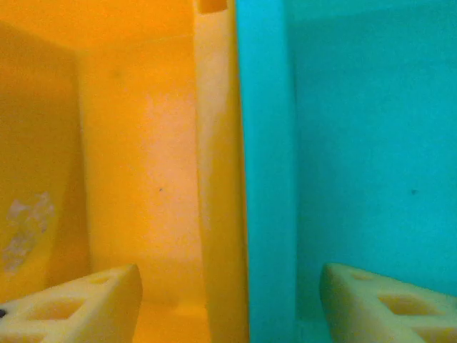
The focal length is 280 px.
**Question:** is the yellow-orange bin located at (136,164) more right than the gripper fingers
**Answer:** no

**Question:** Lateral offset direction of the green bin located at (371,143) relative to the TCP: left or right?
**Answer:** right

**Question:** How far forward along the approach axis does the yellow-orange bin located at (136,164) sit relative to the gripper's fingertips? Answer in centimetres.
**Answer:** 7.4 centimetres

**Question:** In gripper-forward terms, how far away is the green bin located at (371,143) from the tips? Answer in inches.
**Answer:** 1.9 inches

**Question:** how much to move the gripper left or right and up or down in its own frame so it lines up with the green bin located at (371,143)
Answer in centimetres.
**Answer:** 6.3 centimetres to the right and 3.0 centimetres up

